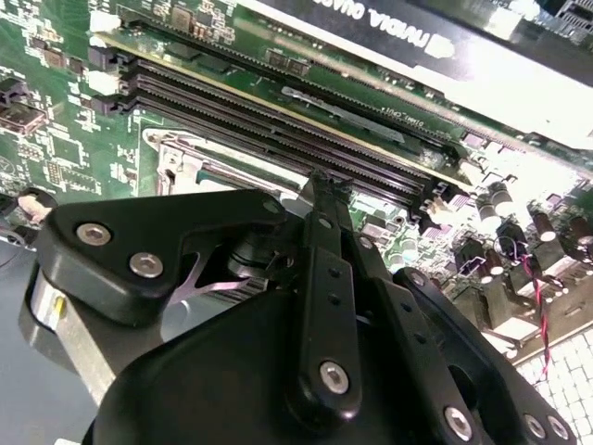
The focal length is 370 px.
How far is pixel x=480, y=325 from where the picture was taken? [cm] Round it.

19 centimeters

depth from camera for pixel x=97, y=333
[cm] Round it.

7 centimeters

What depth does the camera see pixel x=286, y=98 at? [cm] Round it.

13 centimeters

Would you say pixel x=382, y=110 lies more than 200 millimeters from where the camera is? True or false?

False

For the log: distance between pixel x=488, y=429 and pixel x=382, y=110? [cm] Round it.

11 centimeters

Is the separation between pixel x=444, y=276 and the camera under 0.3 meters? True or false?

True

